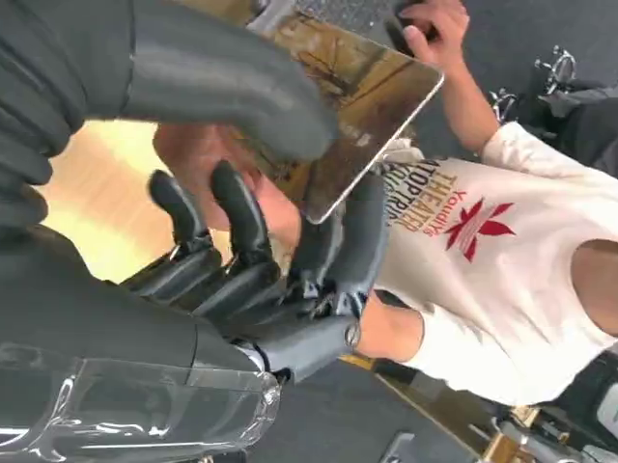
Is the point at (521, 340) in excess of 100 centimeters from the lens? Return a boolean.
False
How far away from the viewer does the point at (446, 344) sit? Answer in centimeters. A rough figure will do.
58
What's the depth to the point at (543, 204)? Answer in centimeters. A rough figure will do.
65
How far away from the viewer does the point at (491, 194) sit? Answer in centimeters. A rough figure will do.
71
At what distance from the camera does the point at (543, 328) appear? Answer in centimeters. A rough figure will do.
58
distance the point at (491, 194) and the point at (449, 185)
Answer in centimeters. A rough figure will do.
8
